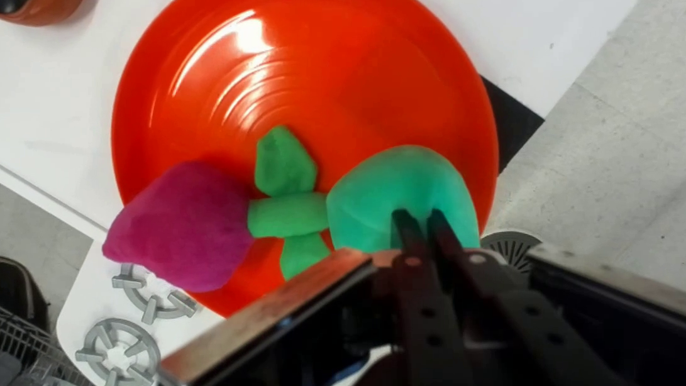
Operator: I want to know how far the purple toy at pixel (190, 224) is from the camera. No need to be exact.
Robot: 21 centimetres.
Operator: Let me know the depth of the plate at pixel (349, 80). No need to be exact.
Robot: The plate at pixel (349, 80) sits about 22 centimetres away.
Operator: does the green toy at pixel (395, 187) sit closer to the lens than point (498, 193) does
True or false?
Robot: true
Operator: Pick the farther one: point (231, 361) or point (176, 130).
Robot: That would be point (176, 130).
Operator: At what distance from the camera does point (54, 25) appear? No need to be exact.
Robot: Roughly 23 centimetres.
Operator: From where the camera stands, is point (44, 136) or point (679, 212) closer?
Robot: That's point (44, 136).
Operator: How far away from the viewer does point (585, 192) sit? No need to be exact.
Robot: The depth is 104 centimetres.
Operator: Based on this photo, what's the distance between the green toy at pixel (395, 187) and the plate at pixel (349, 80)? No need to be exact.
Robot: My estimate is 7 centimetres.
